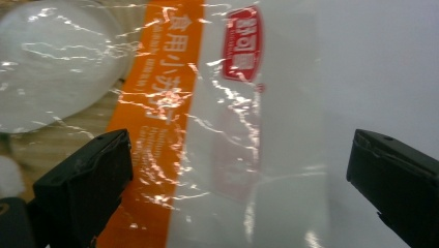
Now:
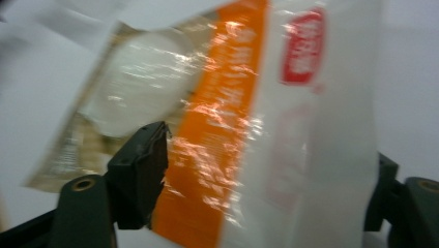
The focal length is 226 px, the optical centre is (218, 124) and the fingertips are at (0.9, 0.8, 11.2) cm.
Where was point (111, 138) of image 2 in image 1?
[10, 136]
